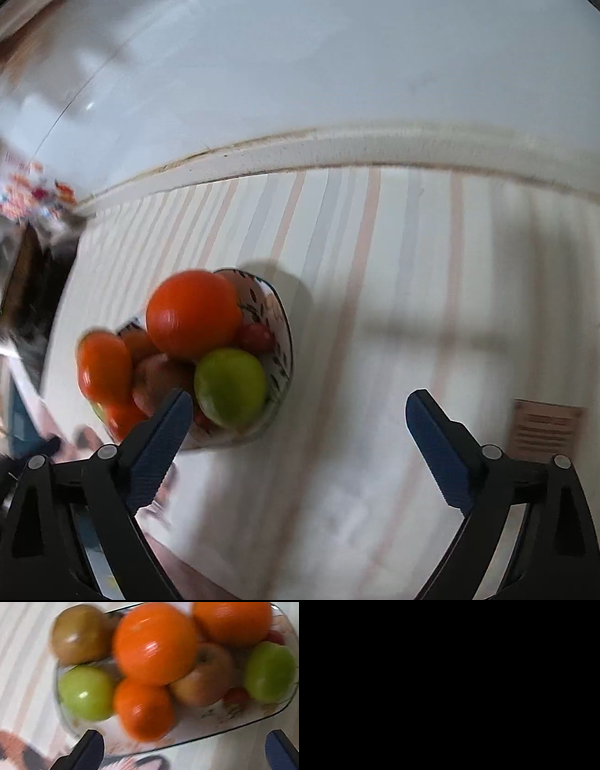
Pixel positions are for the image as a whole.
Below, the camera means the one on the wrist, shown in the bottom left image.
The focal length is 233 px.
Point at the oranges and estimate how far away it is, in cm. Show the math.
Position in the image: (155, 643)
Opposite edges: (145, 685), (166, 602)
Size in pixels = √((166 − 145)² + (685 − 602)²) = 86 px
Real size ≈ 6.4 cm
Depth = focal length × real size ÷ size in pixels = 233 × 6.4 ÷ 86 = 17.3 cm
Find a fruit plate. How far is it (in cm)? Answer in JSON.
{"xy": [257, 717], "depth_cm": 21.9}
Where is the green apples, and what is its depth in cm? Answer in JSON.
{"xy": [86, 692], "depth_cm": 19.5}
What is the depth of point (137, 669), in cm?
16.5
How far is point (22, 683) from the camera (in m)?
0.248
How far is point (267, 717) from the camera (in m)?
0.222
